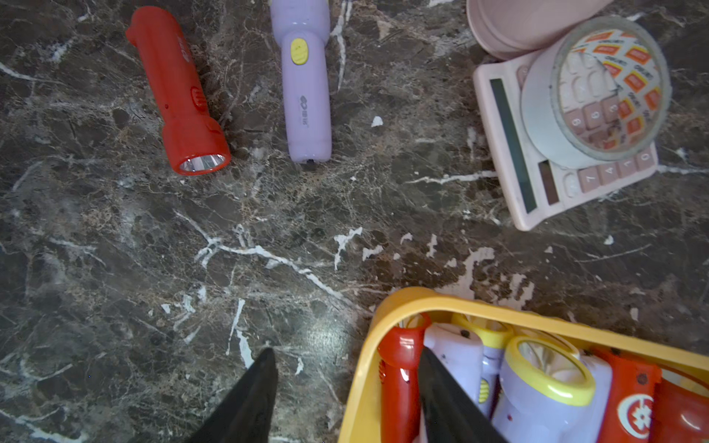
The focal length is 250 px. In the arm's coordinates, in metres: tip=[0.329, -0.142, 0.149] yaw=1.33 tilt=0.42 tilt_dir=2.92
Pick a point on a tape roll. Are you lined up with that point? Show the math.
Tape roll: at (616, 48)
Spot straight below the gripper: (349, 270)
Gap right in the picture ~ 0.196 m
Gap up in the picture ~ 0.162 m
Picture right, in the arm's axes = (cos(yaw), sin(yaw)) = (cos(1.33), sin(1.33)) = (0.238, 0.971)
Picture up, in the arm's axes = (-sin(yaw), cos(yaw)) = (-0.971, 0.238)
Move = gap right * picture right + gap up * picture up = 0.196 * (0.238, 0.971) + 0.162 * (-0.971, 0.238) = (-0.111, 0.229) m
New position = tip + move = (0.329, -0.142) + (-0.111, 0.229) = (0.218, 0.087) m
Length of the move = sqrt((-0.111)**2 + 0.229**2) = 0.254 m
Lined up (within 0.02 m)? 0.254 >= 0.02, so no
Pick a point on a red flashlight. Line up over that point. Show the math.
Red flashlight: at (193, 136)
Spot straight below the gripper: (349, 270)
Gap right in the picture ~ -0.119 m
Gap up in the picture ~ 0.106 m
Picture right, in the arm's axes = (cos(yaw), sin(yaw)) = (cos(1.33), sin(1.33)) = (0.238, 0.971)
Picture up, in the arm's axes = (-sin(yaw), cos(yaw)) = (-0.971, 0.238)
Move = gap right * picture right + gap up * picture up = -0.119 * (0.238, 0.971) + 0.106 * (-0.971, 0.238) = (-0.131, -0.090) m
New position = tip + move = (0.329, -0.142) + (-0.131, -0.090) = (0.198, -0.232) m
Length of the move = sqrt((-0.131)**2 + (-0.090)**2) = 0.159 m
Lined up before moving (within 0.02 m)? 0.159 >= 0.02, so no
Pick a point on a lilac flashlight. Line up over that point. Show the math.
Lilac flashlight: at (299, 19)
Spot straight below the gripper: (349, 270)
Gap right in the picture ~ -0.034 m
Gap up in the picture ~ 0.182 m
Picture right, in the arm's axes = (cos(yaw), sin(yaw)) = (cos(1.33), sin(1.33)) = (0.238, 0.971)
Picture up, in the arm's axes = (-sin(yaw), cos(yaw)) = (-0.971, 0.238)
Move = gap right * picture right + gap up * picture up = -0.034 * (0.238, 0.971) + 0.182 * (-0.971, 0.238) = (-0.185, 0.010) m
New position = tip + move = (0.329, -0.142) + (-0.185, 0.010) = (0.144, -0.132) m
Length of the move = sqrt((-0.185)**2 + 0.010**2) = 0.185 m
Lined up before moving (within 0.02 m)? 0.185 >= 0.02, so no
